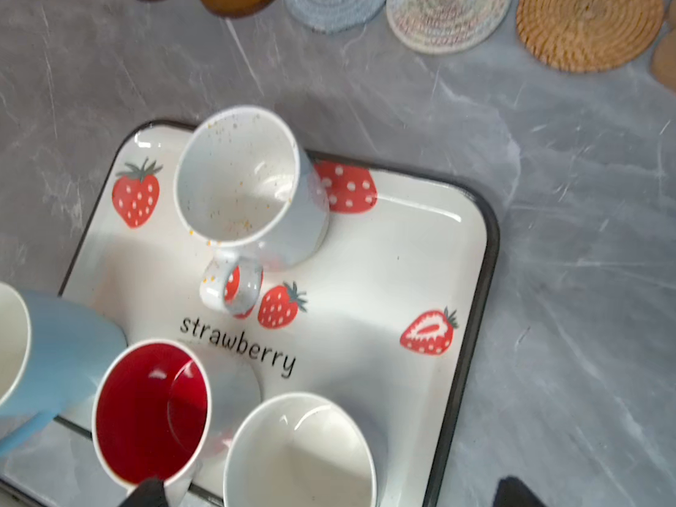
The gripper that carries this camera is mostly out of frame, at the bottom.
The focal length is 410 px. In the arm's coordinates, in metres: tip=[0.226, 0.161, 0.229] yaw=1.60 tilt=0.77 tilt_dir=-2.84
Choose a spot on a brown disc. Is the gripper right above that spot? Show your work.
Brown disc: at (593, 1)
Spot straight below the gripper: (405, 421)
Offset right in the picture ≈ 0.166 m
Offset up in the picture ≈ 0.304 m
Picture right, in the arm's axes = (cos(yaw), sin(yaw)) = (cos(1.60), sin(1.60)) = (-0.029, 1.000)
Picture up, in the arm's axes = (-sin(yaw), cos(yaw)) = (-1.000, -0.029)
Move = offset right * picture right + offset up * picture up = 0.166 * (-0.029, 1.000) + 0.304 * (-1.000, -0.029) = (-0.309, 0.157) m
Goal = tip + move = (0.226, 0.161) + (-0.309, 0.157) = (-0.083, 0.318) m
Distance to move = sqrt((-0.309)^2 + 0.157^2) = 0.347 m
Lined up (within 0.02 m)? 0.347 >= 0.02, so no
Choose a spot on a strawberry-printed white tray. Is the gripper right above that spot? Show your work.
Strawberry-printed white tray: at (360, 327)
Spot straight below the gripper: (405, 421)
Offset right in the picture ≈ -0.031 m
Offset up in the picture ≈ 0.064 m
Picture right, in the arm's axes = (cos(yaw), sin(yaw)) = (cos(1.60), sin(1.60)) = (-0.029, 1.000)
Picture up, in the arm's axes = (-sin(yaw), cos(yaw)) = (-1.000, -0.029)
Move = offset right * picture right + offset up * picture up = -0.031 * (-0.029, 1.000) + 0.064 * (-1.000, -0.029) = (-0.063, -0.033) m
Goal = tip + move = (0.226, 0.161) + (-0.063, -0.033) = (0.163, 0.128) m
Distance to move = sqrt((-0.063)^2 + (-0.033)^2) = 0.071 m
Lined up (within 0.02 m)? 0.071 >= 0.02, so no
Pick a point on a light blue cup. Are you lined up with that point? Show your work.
Light blue cup: at (38, 348)
Spot straight below the gripper: (405, 421)
Offset right in the picture ≈ -0.225 m
Offset up in the picture ≈ 0.046 m
Picture right, in the arm's axes = (cos(yaw), sin(yaw)) = (cos(1.60), sin(1.60)) = (-0.029, 1.000)
Picture up, in the arm's axes = (-sin(yaw), cos(yaw)) = (-1.000, -0.029)
Move = offset right * picture right + offset up * picture up = -0.225 * (-0.029, 1.000) + 0.046 * (-1.000, -0.029) = (-0.039, -0.226) m
Goal = tip + move = (0.226, 0.161) + (-0.039, -0.226) = (0.187, -0.065) m
Distance to move = sqrt((-0.039)^2 + (-0.226)^2) = 0.229 m
Lined up (within 0.02 m)? 0.229 >= 0.02, so no
